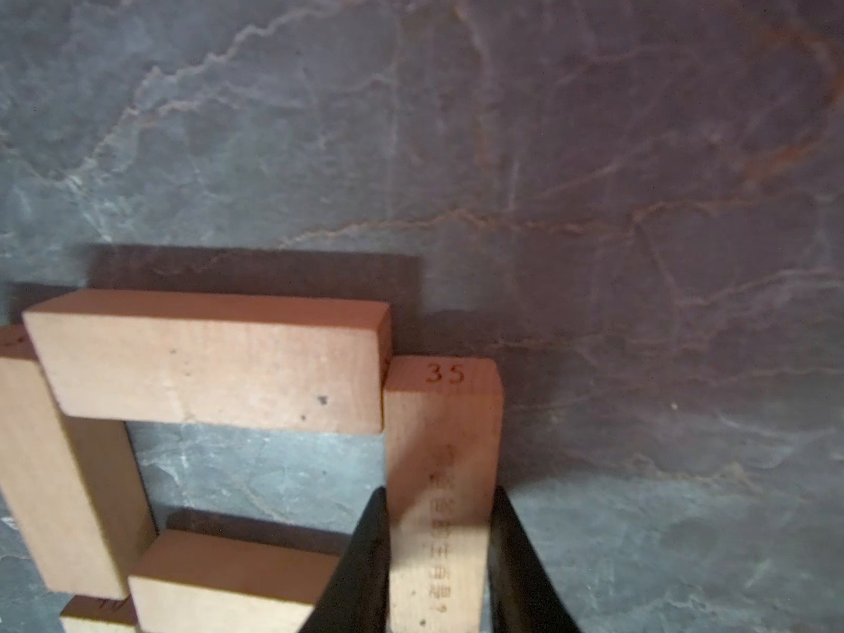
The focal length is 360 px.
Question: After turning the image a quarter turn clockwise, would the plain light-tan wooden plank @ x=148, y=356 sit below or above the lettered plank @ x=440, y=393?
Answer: above

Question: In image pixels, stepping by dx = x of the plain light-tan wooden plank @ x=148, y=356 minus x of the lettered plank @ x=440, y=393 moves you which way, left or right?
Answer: left

